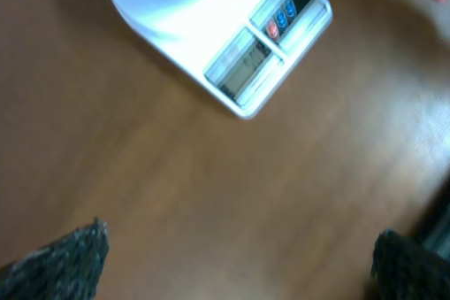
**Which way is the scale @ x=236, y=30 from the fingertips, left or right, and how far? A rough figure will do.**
1 cm left, roughly.

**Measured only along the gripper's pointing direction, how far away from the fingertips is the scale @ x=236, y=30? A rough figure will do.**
The scale @ x=236, y=30: 24 cm.

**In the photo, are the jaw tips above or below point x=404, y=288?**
In the photo, the jaw tips are above point x=404, y=288.

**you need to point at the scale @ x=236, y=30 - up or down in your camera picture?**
Shift up.

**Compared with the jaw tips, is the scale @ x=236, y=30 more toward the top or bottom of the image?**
The scale @ x=236, y=30 is nearer the top of the image than the jaw tips.

